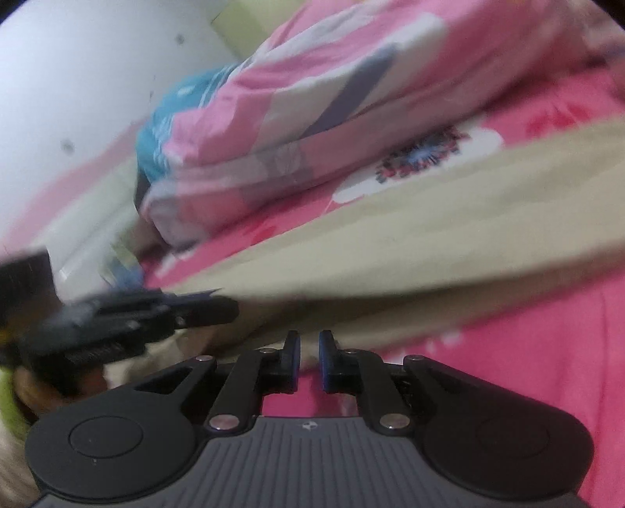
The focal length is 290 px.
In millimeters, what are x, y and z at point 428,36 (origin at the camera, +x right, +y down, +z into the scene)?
(148, -288, 255)

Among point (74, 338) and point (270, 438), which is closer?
point (270, 438)

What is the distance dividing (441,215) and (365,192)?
0.163 metres

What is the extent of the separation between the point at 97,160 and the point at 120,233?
427mm

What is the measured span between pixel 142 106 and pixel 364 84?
1.593 meters

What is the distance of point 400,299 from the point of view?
16.3 cm

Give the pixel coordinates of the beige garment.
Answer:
[430,242]

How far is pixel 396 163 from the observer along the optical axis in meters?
0.376

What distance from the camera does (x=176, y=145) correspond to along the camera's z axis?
0.536m

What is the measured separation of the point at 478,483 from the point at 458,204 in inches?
8.89

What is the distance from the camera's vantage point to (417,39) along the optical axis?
0.852ft

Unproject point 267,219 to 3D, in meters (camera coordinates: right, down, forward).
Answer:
(-0.075, -0.087, 0.508)

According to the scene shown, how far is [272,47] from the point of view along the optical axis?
41.8cm

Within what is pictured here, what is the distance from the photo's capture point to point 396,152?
0.401 meters

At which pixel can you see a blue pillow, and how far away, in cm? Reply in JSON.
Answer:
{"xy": [151, 144], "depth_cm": 60.8}

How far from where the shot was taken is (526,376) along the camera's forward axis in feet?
0.335

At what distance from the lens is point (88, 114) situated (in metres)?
1.038

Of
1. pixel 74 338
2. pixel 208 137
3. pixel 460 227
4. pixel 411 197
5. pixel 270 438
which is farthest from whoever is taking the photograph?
pixel 208 137

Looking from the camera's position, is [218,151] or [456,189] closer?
[456,189]
